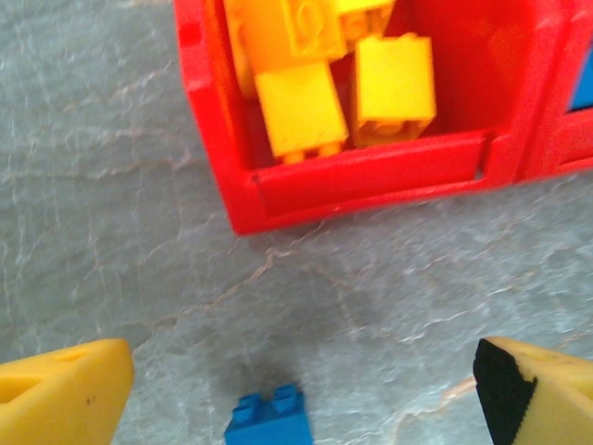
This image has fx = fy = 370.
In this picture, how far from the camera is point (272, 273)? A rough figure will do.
Roughly 18 centimetres.
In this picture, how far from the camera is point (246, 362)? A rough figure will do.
Roughly 17 centimetres.
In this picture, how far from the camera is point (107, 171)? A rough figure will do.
Roughly 19 centimetres.
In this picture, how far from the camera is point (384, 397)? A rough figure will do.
Roughly 16 centimetres.
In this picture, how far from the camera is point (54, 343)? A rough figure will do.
Roughly 17 centimetres.
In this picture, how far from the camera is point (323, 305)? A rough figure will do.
Roughly 17 centimetres.
